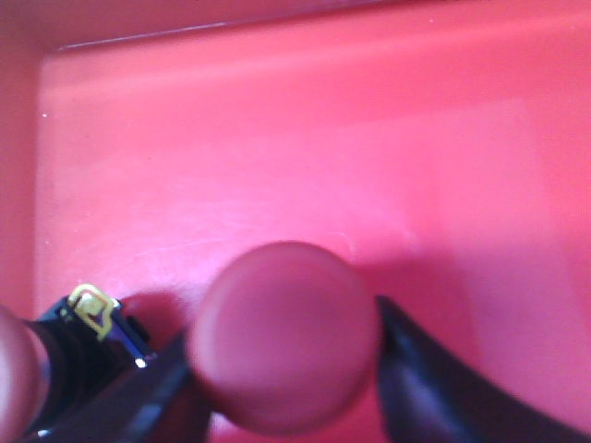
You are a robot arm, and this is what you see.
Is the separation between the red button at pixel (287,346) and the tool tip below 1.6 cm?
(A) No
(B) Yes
A
